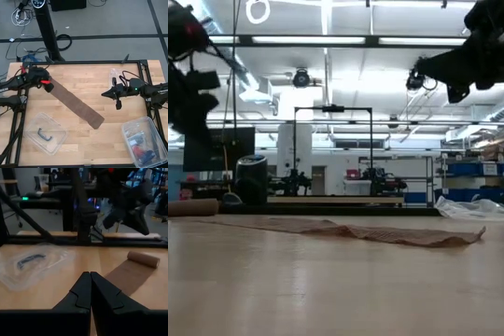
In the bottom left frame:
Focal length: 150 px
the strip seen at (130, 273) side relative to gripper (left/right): right
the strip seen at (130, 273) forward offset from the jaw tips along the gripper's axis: 322 millimeters
